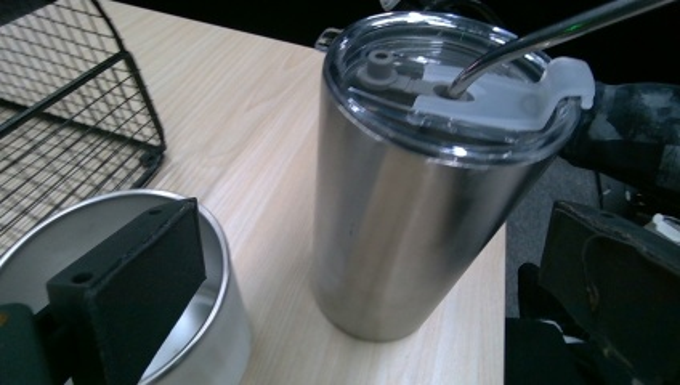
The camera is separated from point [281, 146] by 32.7 centimetres.
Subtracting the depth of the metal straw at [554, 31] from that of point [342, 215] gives 4.8 centimetres.
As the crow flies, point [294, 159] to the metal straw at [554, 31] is 24.4 centimetres.
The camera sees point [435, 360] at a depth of 21.5 centimetres.
